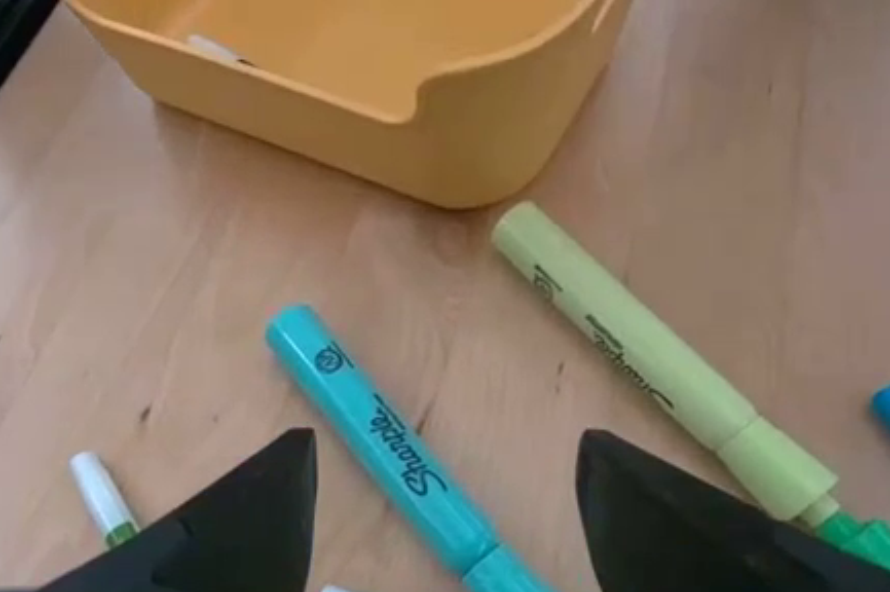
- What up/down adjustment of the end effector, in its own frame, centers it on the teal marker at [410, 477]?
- 3.7 cm down
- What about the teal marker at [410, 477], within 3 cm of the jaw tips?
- no
